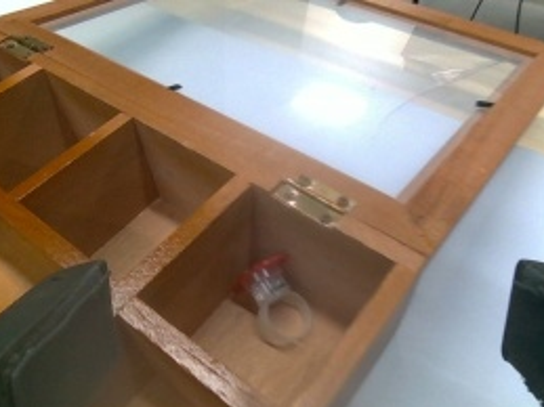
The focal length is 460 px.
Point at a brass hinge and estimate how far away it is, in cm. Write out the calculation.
Position in the image: (316, 200)
Edge pixels: (281, 180), (341, 215)
Apparent size = √((341 - 281)² + (215 - 180)²) = 69 px
Actual size ≈ 2.5 cm
Depth = focal length · actual size / apparent size = 460 · 2.5 / 69 = 16.7 cm
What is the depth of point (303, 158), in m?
0.173
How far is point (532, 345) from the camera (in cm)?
8.6
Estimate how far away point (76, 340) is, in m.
0.076
